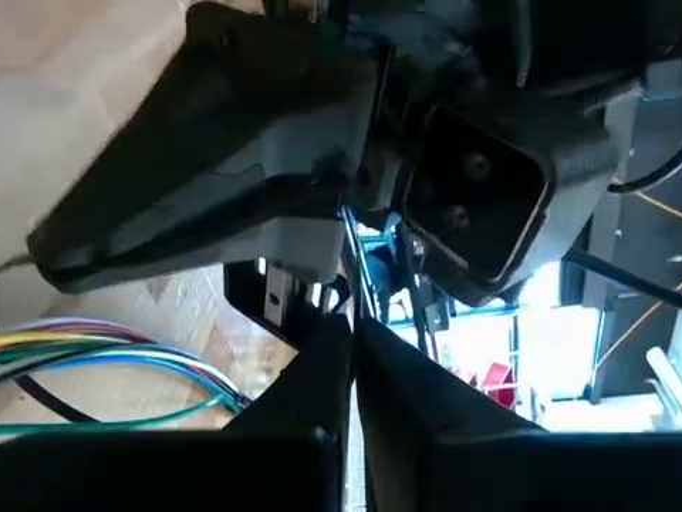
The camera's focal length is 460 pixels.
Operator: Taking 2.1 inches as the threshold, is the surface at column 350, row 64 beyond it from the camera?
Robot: Yes
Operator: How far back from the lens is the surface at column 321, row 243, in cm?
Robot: Roughly 14.4 centimetres.
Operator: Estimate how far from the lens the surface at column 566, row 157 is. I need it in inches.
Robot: Around 4.6 inches.
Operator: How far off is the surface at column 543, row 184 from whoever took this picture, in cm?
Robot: Estimated at 11.8 centimetres.
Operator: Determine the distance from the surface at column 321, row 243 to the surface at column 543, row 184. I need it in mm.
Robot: That's roughly 64 millimetres.
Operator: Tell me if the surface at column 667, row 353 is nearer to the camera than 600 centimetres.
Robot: Yes
